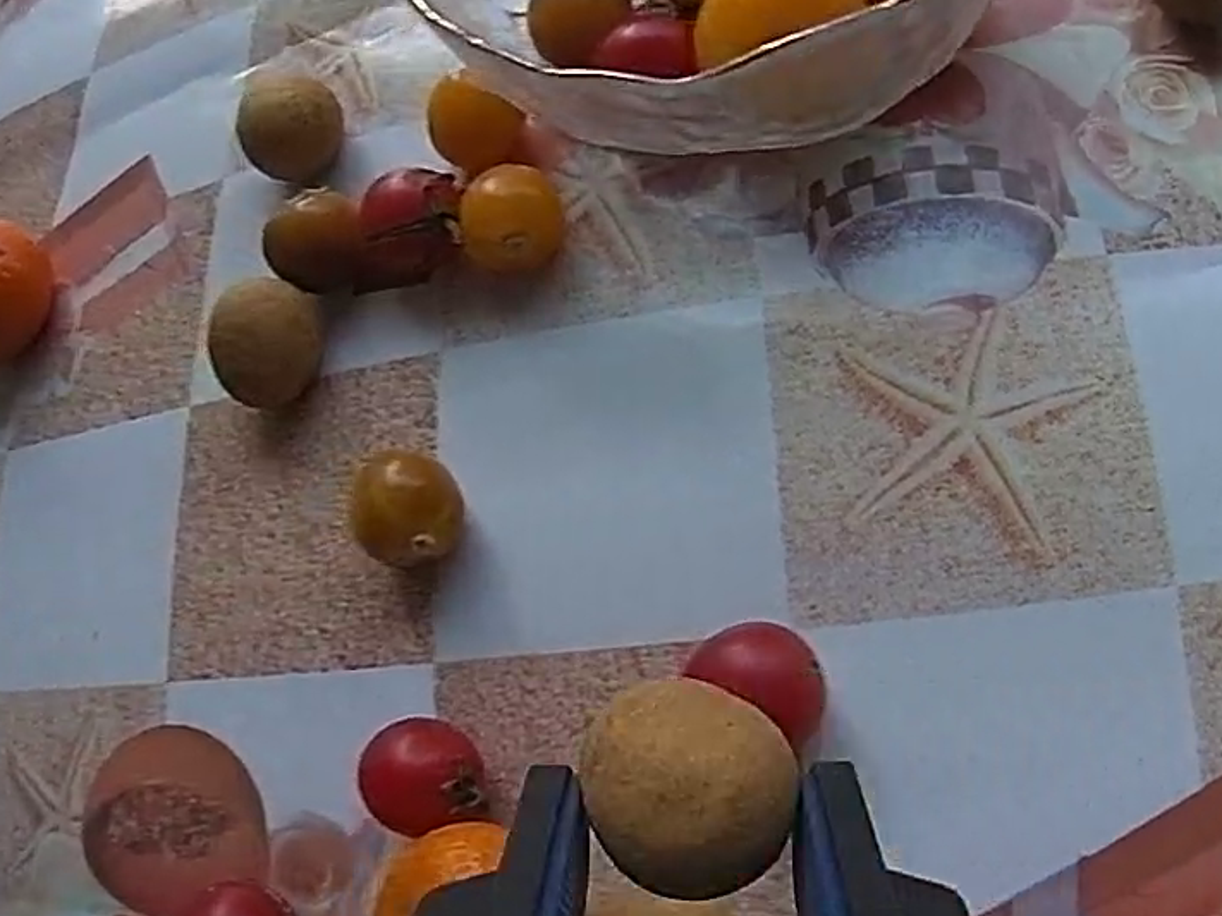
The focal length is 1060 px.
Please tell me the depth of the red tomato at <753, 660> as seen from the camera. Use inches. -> The depth is 6.2 in.
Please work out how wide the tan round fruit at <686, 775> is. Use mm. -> My estimate is 24 mm.
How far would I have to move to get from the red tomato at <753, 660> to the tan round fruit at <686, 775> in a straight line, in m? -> Straight line: 0.051 m.
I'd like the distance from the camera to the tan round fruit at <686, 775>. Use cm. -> Its depth is about 10.8 cm.
